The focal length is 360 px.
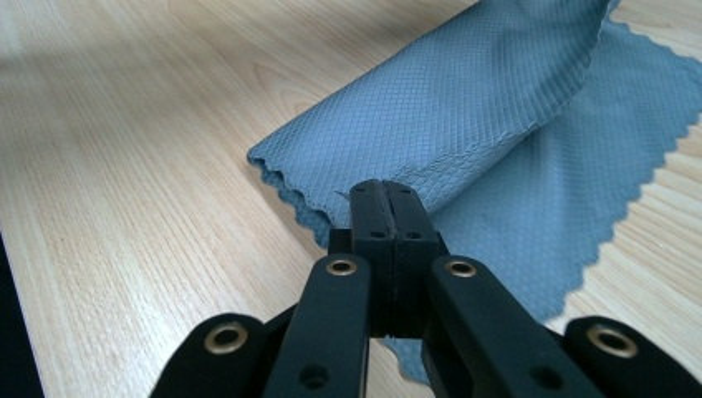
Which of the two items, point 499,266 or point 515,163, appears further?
point 515,163

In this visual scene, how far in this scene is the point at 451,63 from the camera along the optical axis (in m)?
0.197

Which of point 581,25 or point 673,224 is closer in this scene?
point 673,224

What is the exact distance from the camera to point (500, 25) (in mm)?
215

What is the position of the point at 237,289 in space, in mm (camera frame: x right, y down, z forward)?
(-41, 33, 130)

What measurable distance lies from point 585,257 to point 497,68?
113 mm

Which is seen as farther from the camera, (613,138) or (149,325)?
(613,138)

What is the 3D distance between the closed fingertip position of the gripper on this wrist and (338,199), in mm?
23

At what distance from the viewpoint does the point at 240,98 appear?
0.195m

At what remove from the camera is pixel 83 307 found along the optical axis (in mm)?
128

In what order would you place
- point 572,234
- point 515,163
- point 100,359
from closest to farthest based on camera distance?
point 100,359 < point 572,234 < point 515,163

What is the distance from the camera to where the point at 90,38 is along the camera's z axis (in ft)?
0.768

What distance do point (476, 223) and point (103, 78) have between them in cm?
21.9

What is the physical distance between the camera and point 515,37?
8.26 inches

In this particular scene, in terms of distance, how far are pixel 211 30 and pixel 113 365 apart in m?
0.206

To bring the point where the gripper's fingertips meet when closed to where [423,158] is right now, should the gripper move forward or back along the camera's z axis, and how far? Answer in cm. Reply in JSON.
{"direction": "forward", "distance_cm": 3.4}

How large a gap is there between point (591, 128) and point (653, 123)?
0.031m

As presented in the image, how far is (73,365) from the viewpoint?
0.116 meters

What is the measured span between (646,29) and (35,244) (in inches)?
13.74

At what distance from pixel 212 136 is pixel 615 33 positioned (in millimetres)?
250

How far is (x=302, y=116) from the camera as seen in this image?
16.0 centimetres

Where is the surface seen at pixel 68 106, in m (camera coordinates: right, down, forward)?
(-0.153, -0.050, 0.194)

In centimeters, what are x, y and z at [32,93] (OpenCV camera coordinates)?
(-17.9, -5.9, 20.1)

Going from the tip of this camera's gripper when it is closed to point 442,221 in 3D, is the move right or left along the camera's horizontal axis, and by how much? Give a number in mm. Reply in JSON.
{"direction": "right", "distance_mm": 27}

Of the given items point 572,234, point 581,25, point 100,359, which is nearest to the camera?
point 100,359

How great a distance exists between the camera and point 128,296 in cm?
13.0

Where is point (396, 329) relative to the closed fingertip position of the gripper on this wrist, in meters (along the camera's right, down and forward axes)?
(0.001, 0.022, -0.034)
